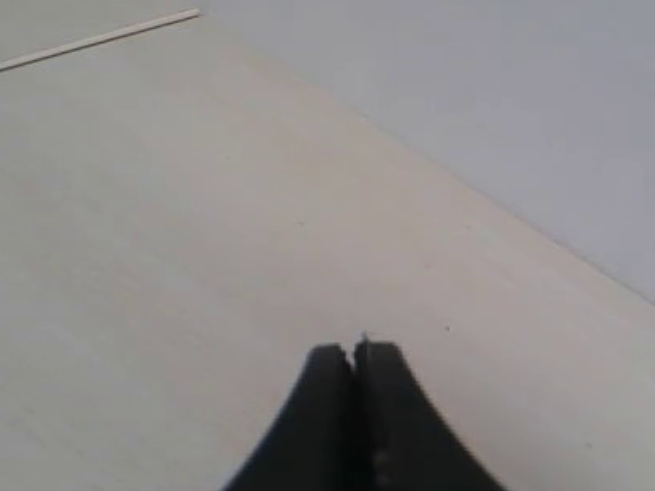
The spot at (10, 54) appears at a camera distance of 52 centimeters.
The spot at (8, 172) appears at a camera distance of 43 centimeters.
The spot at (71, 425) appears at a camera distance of 33 centimeters.
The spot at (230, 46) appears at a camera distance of 66 centimeters.
